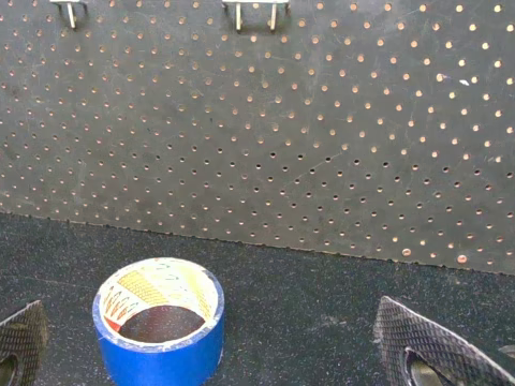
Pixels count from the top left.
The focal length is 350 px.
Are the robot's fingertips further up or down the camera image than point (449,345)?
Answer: Up.
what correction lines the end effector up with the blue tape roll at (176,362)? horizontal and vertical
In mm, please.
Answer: 24 mm to the left; 126 mm down.
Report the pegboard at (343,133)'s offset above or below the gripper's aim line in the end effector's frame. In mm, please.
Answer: 26 mm down.
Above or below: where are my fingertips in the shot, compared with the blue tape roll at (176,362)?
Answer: Above.
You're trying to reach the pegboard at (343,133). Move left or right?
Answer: Right.
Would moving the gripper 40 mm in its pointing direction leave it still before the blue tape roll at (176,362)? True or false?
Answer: True.
